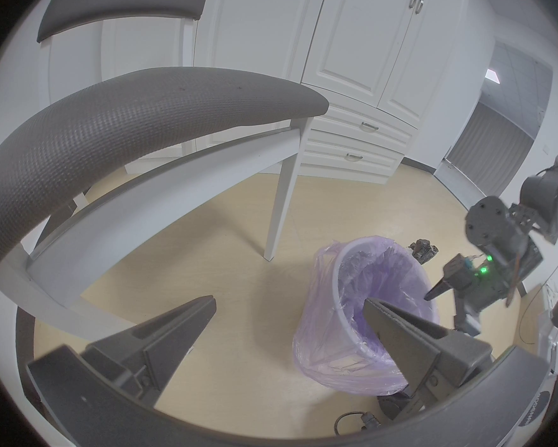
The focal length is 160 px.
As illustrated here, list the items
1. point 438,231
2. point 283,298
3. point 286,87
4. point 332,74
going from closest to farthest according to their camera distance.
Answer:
point 286,87 → point 283,298 → point 332,74 → point 438,231

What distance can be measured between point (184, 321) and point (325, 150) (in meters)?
0.862

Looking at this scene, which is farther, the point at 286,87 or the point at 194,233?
the point at 194,233

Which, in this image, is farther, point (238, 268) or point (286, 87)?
point (238, 268)

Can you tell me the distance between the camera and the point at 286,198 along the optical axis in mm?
327

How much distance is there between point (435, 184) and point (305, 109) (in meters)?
2.365

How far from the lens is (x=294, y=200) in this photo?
0.731 m

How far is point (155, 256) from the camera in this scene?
43.2cm

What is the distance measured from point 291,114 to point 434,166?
9.094 feet

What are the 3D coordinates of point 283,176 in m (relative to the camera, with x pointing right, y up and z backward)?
(0.008, 0.087, -0.293)

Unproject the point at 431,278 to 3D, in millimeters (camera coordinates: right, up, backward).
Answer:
(693, -256, -548)

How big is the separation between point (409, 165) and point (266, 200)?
2.013 meters

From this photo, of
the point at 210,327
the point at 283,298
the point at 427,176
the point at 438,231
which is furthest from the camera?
the point at 427,176

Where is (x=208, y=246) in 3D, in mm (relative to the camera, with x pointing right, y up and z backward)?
(-223, -74, -496)

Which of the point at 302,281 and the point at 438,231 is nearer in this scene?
the point at 302,281

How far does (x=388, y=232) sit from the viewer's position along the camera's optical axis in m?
0.693

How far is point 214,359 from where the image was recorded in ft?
0.979

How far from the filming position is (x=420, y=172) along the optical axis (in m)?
1.594

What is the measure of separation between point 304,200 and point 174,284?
1.951ft

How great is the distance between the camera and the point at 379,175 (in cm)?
95.4

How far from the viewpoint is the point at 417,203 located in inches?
39.10

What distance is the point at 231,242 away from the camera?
52.2 centimetres

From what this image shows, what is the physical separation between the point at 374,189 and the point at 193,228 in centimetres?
103.7
